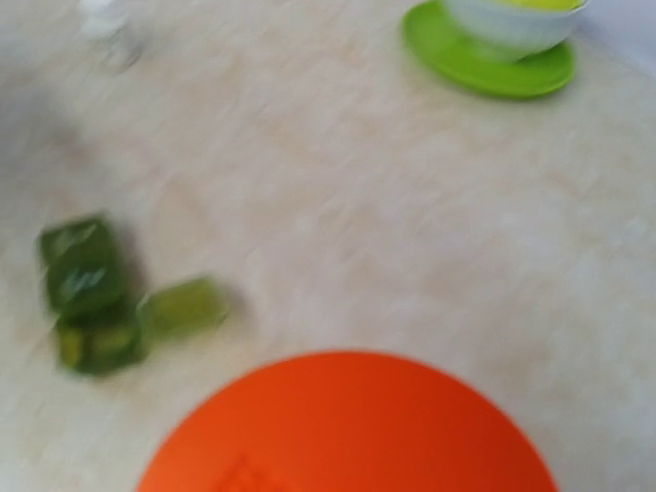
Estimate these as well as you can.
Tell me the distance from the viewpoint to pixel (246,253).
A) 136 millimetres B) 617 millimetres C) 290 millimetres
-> C
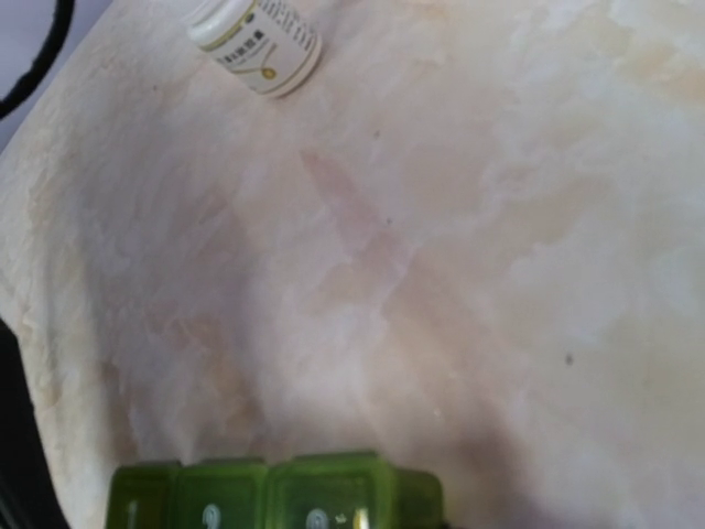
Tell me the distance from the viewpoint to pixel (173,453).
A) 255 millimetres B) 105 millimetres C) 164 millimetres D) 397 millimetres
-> C
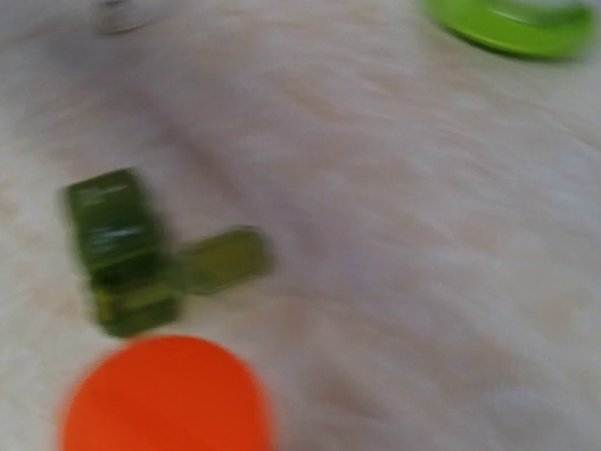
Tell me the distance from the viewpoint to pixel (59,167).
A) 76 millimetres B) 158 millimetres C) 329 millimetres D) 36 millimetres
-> C
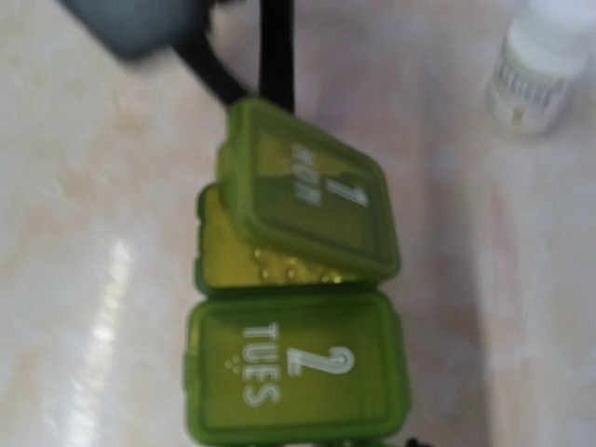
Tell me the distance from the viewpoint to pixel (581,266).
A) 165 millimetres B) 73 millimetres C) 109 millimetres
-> A
